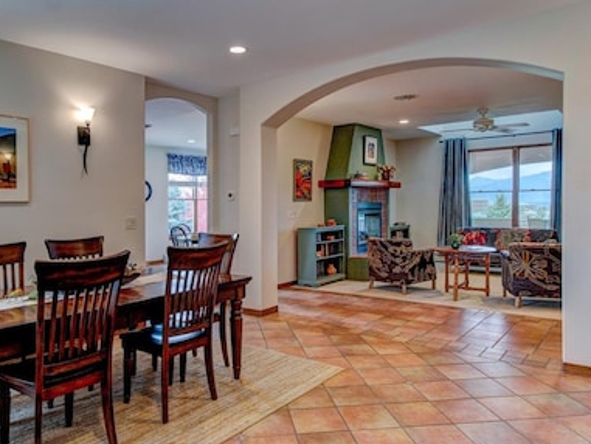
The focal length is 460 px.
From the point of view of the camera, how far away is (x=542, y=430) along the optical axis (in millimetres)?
2639

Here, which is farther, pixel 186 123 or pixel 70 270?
pixel 186 123

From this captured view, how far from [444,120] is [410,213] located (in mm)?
3049

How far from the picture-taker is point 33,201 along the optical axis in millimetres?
3882

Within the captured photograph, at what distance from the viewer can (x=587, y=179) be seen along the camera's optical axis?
342 centimetres

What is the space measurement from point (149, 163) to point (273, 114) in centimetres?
586

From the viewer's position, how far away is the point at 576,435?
8.51ft

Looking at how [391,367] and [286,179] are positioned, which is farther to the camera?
[286,179]

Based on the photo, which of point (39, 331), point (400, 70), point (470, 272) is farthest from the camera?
point (470, 272)

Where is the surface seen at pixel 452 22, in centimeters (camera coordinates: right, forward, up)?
(118, 361, 152)

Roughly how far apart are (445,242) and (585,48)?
686 cm

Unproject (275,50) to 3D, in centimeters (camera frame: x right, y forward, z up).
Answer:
(-19, 411, 152)

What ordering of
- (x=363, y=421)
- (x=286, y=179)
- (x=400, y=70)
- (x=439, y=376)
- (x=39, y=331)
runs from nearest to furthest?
(x=39, y=331) → (x=363, y=421) → (x=439, y=376) → (x=400, y=70) → (x=286, y=179)

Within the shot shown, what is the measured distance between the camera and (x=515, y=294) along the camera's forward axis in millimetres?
5785

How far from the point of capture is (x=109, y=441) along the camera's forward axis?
7.68 feet

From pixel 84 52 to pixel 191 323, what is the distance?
2.72m

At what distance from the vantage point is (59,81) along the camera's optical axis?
4052mm

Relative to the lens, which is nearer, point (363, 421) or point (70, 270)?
point (70, 270)

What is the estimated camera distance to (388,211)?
30.1 ft

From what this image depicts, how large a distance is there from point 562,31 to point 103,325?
3655 millimetres

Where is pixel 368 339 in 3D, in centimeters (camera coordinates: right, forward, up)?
(67, 438, -110)

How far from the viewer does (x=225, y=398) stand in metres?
2.99

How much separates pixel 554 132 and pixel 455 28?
6.34 m
